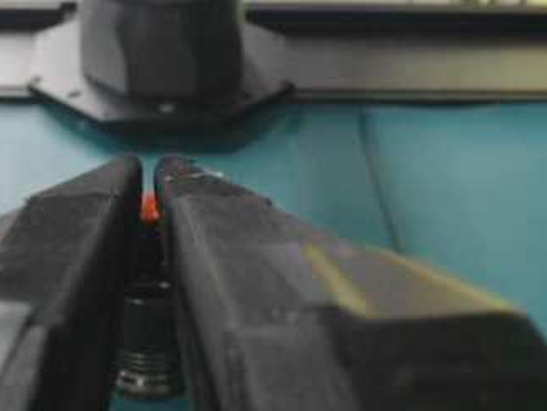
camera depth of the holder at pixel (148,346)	0.52 m
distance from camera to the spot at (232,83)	0.81 m
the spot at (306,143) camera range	0.77 m
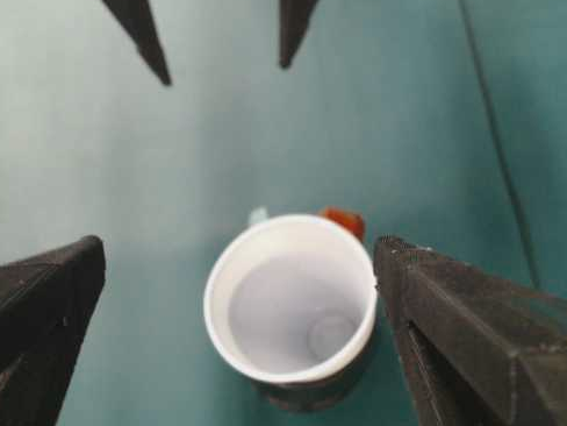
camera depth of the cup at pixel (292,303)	0.39 m
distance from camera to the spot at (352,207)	0.45 m
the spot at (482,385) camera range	0.08 m
